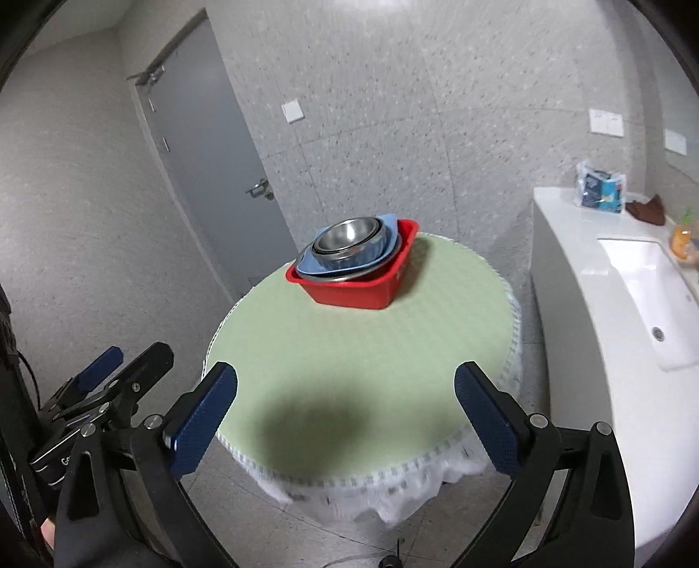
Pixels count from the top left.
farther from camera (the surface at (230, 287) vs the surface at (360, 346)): surface at (230, 287)
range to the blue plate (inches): 18
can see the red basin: Yes
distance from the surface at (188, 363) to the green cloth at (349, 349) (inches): 74
